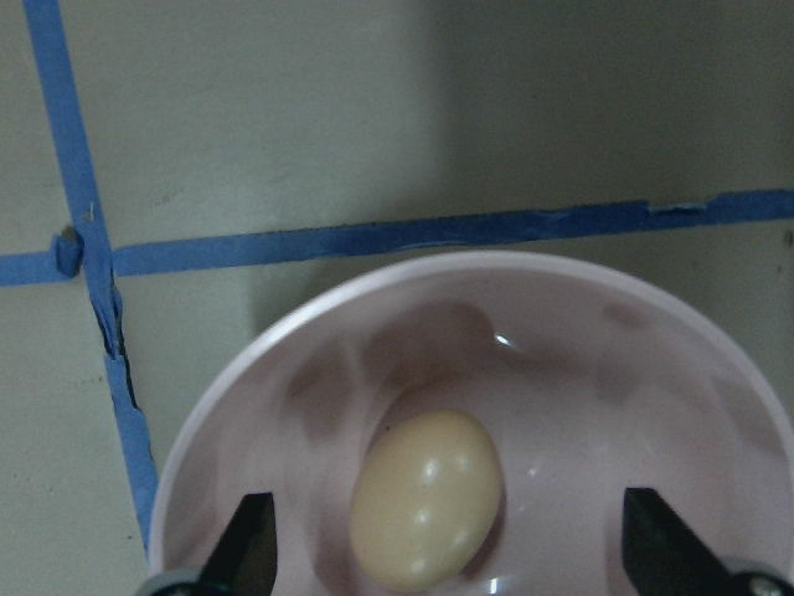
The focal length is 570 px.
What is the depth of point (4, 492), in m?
0.194
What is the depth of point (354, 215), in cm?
17.5
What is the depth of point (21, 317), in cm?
17.9
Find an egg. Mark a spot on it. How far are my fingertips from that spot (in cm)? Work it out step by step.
Where the fingertips would meet: pixel (444, 506), depth ≈ 16.0 cm
Egg: pixel (428, 484), depth ≈ 16.1 cm
Forward = object depth - fingertip depth = 16.1 - 16.0 = 0.1 cm
Right of the fingertips ≈ -0.4 cm
Down from the fingertips ≈ -0.6 cm
Straight-line distance = √(forward² + right² + down²) = √(0.1² + (-0.4)² + (-0.6)²) = 0.7 cm
